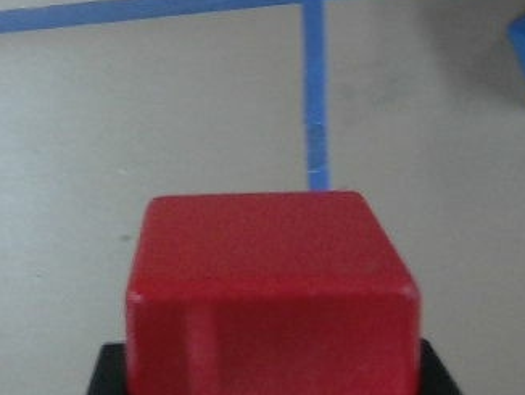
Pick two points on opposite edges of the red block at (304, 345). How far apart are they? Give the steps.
Physical span ≈ 4.9 cm
Endpoints: (128, 345), (417, 345)
Span in pixels = 417 - 128 = 289 px
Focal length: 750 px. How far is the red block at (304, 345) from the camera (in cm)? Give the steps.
Distance = focal length * physical span / span in pixels = 750 * 4.9 / 289 = 12.7 cm
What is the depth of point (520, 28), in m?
0.324
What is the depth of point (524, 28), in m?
0.322
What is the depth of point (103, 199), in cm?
35.3
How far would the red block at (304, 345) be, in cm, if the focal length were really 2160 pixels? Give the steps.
Distance = focal length * physical span / span in pixels = 2160 * 4.9 / 289 = 36.6 cm
